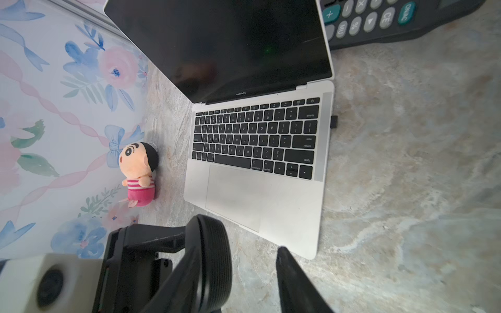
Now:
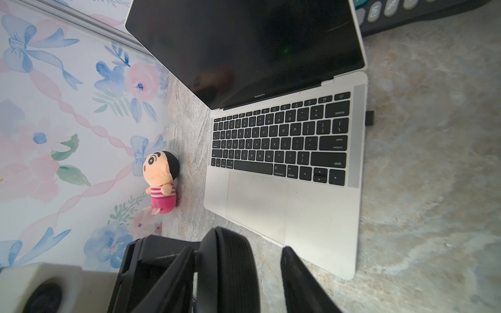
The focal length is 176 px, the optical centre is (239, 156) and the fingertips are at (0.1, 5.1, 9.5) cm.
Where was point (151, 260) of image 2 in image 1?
[136, 245]
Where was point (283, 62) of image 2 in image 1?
[263, 63]
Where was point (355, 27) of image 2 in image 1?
[325, 41]
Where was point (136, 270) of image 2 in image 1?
[122, 255]
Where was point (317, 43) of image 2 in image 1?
[293, 51]
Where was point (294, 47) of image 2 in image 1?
[274, 48]
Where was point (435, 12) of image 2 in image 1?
[387, 37]
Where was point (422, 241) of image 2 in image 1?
[367, 225]
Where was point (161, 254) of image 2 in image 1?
[146, 239]
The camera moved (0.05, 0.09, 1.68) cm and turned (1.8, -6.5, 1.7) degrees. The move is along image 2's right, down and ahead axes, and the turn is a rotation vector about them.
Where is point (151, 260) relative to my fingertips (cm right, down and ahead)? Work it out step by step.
Match in image 1: (136, 245)
Lens distortion: small, but non-square pixels can throw off triangulation
Depth by eye ≈ 14.9 cm
Right of the camera ≈ -7.5 cm
Down from the camera ≈ 8.2 cm
Offset = (right, down, depth) - fingertips = (-7.5, 8.2, 14.9) - (0.1, 5.1, 9.5) = (-7.6, 3.1, 5.4) cm
Would the fingertips close on that exact spot? no
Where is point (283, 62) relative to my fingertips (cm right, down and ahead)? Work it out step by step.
Match in image 1: (263, 63)
Lens distortion: small
With the camera's turn undone = (263, 63) rotated by (-1.8, 6.5, -1.7) degrees = (280, 67)
Shift in y = 67 - 62 = 5 px, too small to triangulate
Depth by eye ≈ 23.1 cm
Right of the camera ≈ 5.8 cm
Down from the camera ≈ -11.6 cm
Offset = (right, down, depth) - fingertips = (5.8, -11.6, 23.1) - (0.1, 5.1, 9.5) = (5.7, -16.7, 13.6) cm
Would the fingertips close on that exact spot? no
